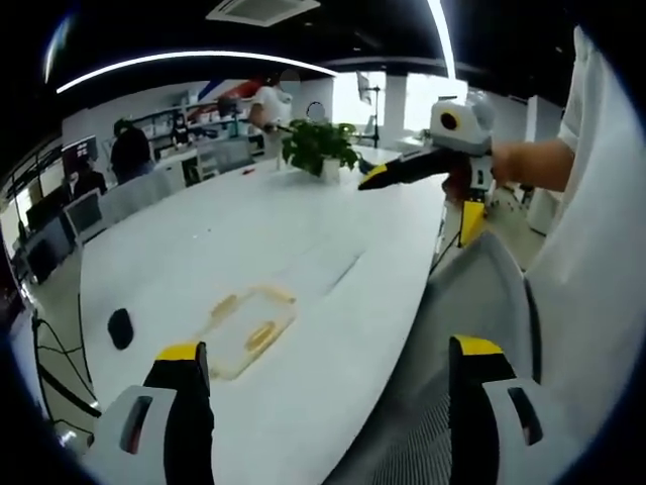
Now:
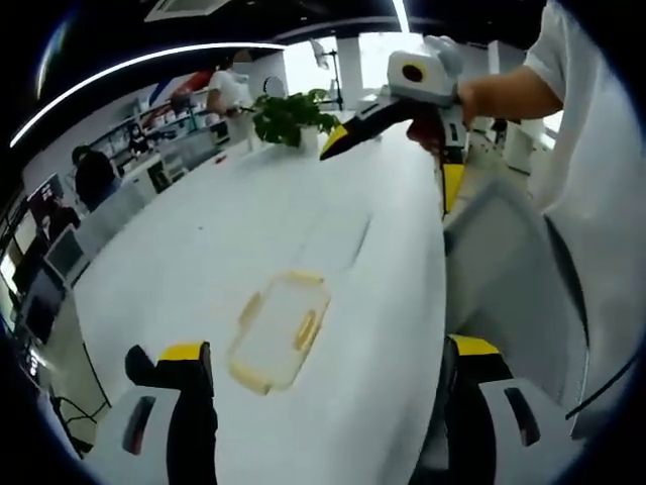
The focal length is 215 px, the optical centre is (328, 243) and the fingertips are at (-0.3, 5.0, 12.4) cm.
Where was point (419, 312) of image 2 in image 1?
[374, 351]
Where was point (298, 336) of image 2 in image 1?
[251, 339]
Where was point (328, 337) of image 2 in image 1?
[282, 350]
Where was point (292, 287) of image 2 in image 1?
[267, 300]
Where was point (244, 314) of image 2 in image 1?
[216, 310]
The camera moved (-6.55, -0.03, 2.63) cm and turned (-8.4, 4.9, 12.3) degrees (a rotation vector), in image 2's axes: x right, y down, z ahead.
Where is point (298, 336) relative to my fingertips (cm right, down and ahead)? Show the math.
Same point in image 1: (251, 339)
Lens distortion: too large to triangulate
Depth by eye ≈ 25.6 cm
Right of the camera ≈ -3.9 cm
Down from the camera ≈ 12.0 cm
Offset = (right, down, depth) − fingertips = (-3.9, 12.0, 25.6) − (-0.3, 5.0, 12.4) = (-3.6, 7.0, 13.2) cm
Between the fingers? no
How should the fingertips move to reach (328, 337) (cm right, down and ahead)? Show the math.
Same point in image 1: (282, 350)
Lens distortion: too large to triangulate
Depth by eye ≈ 27.9 cm
Right of the camera ≈ 0.0 cm
Down from the camera ≈ 13.1 cm
Offset = (right, down, depth) − fingertips = (0.0, 13.1, 27.9) − (-0.3, 5.0, 12.4) = (0.3, 8.1, 15.5) cm
Between the fingers? no
